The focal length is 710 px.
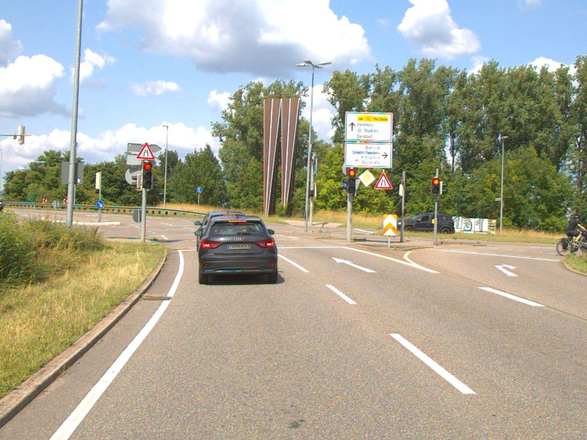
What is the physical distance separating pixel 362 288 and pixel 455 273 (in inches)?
182

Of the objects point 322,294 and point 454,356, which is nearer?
point 454,356

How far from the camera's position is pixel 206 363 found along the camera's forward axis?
23.8 ft

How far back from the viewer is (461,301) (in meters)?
12.6

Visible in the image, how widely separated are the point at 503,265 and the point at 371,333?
13.9m

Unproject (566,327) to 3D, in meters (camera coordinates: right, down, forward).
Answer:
(3.83, 1.43, 10.01)

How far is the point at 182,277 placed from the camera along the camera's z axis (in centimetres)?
1679

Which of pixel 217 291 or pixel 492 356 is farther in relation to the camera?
pixel 217 291

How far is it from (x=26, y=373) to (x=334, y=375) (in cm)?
279

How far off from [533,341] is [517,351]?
0.65 meters

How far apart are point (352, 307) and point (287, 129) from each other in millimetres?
62920

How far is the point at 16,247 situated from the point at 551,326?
8287 millimetres

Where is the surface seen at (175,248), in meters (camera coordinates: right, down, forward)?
(-4.76, 1.08, 28.65)

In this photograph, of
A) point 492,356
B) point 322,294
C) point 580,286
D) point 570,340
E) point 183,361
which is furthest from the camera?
point 580,286

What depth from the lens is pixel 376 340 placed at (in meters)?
8.65

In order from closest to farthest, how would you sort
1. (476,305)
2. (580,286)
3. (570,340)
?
(570,340)
(476,305)
(580,286)

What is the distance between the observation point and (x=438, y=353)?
797 centimetres

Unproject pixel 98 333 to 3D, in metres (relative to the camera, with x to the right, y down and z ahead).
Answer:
(-2.37, 1.31, 8.66)

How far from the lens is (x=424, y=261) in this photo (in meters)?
21.7

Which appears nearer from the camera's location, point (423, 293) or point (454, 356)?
point (454, 356)

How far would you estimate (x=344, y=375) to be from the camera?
683 cm

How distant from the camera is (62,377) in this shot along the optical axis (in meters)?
6.59

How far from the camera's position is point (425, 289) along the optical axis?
14.4 meters
